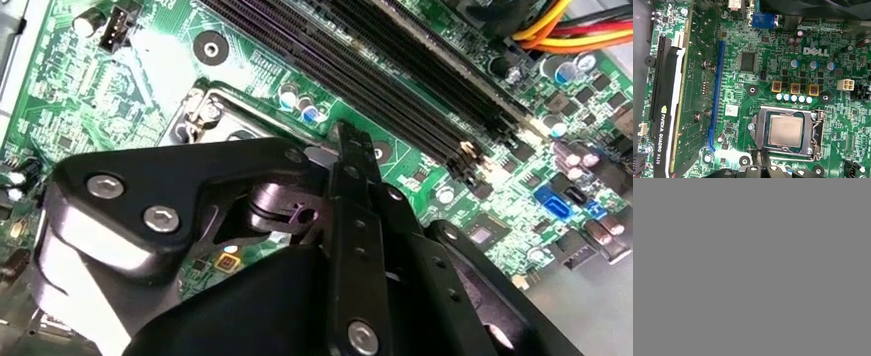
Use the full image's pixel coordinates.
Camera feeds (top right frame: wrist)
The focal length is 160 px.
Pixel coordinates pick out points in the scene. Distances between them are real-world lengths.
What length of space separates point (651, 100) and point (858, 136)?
0.221m

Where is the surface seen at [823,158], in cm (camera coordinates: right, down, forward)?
(7.2, 7.1, 15.7)

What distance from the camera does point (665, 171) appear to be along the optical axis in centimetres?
9.5

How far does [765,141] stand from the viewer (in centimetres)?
15.8

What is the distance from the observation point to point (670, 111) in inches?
3.78

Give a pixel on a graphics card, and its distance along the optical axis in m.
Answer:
[668, 111], 0.096 m

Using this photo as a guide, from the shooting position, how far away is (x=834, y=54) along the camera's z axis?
16.0 cm

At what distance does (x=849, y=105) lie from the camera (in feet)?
0.518

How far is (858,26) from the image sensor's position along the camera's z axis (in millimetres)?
143

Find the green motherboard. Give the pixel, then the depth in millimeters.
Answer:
(754,45), 166 millimeters

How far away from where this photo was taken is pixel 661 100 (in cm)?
9.7

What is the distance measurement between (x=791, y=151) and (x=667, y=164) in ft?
0.363

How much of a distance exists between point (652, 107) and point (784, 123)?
0.137 meters

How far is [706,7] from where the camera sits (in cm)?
11.6

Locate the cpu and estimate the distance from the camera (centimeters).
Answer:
[785, 130], 15.6 centimeters

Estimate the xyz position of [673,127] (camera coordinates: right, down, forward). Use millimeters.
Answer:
(-49, 24, 95)

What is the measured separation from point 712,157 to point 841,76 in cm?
15.8

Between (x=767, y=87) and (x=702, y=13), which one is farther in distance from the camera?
(x=767, y=87)

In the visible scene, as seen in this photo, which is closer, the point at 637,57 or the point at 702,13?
the point at 702,13

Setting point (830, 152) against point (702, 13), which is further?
point (830, 152)
